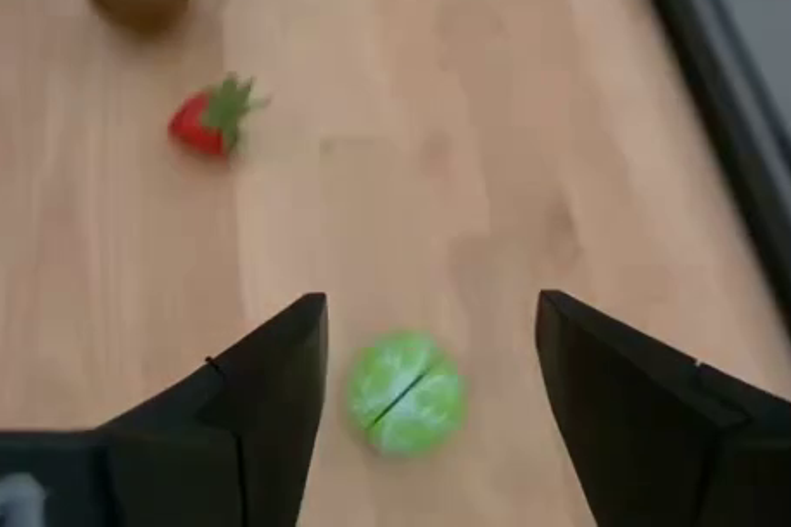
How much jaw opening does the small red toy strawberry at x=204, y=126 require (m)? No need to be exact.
About 0.03 m.
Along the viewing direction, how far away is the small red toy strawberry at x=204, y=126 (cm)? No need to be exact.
The camera is 27 cm from the small red toy strawberry at x=204, y=126.
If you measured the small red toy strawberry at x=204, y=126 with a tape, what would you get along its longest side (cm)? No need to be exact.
Roughly 4 cm at its longest.
